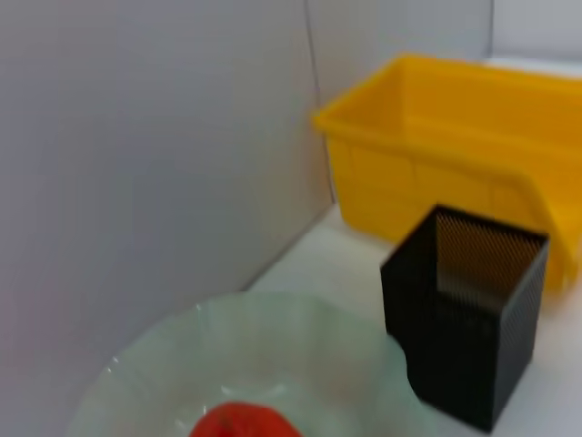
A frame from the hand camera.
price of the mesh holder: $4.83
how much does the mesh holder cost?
$4.83

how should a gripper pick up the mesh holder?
pinch one of its upright walls from above at the open top, and don't squeeze too hard.

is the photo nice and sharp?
no, it's pretty blurry, especially toward the background.

Is the pen holder at (468,319) nearer the camera than point (249,89), or is it the reverse?
The pen holder at (468,319)

Give me the range from the camera to point (535,84). In mm, please. Write numbers in words.
Four hundred fifty-eight millimetres

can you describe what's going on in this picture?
a black mesh holder sits on a white surface, with a yellow plastic bin behind it. in front there's a pale plate or bowl with something red in it, partly cut off by the bottom edge. a plain greyish wall or panel fills the left side.

checking depth order, the point at (455,174) or point (104,80) nearer the camera?
Point (104,80)

